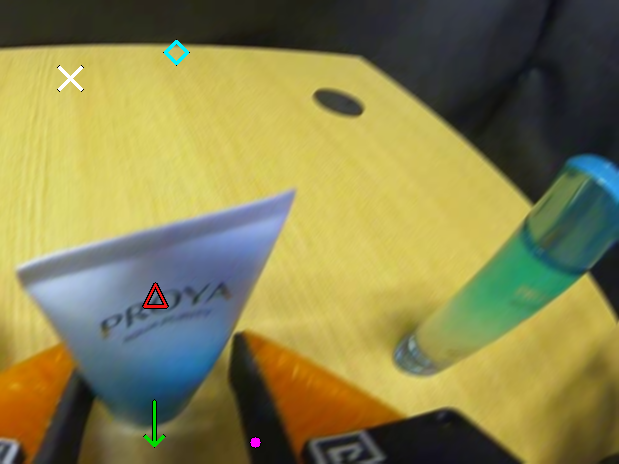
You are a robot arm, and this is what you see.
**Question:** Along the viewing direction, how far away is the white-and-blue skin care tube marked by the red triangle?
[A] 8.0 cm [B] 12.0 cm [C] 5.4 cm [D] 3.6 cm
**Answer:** [A] 8.0 cm

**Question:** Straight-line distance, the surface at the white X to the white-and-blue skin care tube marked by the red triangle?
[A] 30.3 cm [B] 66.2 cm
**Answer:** [A] 30.3 cm

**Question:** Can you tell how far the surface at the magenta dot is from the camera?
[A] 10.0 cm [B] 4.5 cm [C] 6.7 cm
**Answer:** [A] 10.0 cm

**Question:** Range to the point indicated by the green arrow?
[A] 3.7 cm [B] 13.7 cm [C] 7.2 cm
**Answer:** [B] 13.7 cm

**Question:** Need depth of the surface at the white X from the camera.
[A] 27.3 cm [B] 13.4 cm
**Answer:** [A] 27.3 cm

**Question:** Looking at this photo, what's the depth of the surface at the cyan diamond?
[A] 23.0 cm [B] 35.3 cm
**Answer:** [B] 35.3 cm

